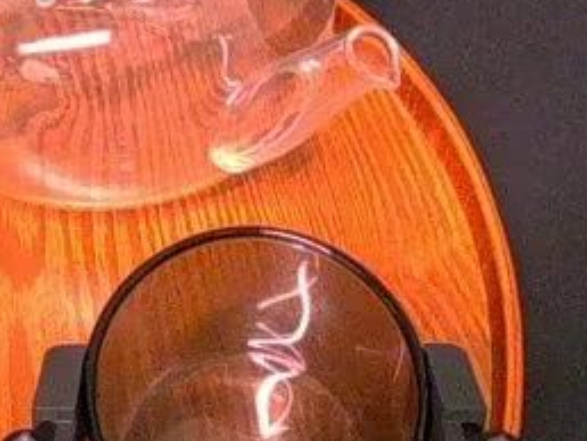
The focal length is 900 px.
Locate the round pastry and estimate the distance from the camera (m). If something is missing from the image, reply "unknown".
unknown
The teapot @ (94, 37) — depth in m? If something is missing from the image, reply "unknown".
In this image, the depth of the teapot @ (94, 37) is roughly 0.222 metres.
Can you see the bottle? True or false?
False.
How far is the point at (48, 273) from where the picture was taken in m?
From the viewpoint of this photo, the point at (48, 273) is 0.260 metres away.
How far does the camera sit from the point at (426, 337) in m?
The estimated depth of the point at (426, 337) from the camera is 0.257 metres.
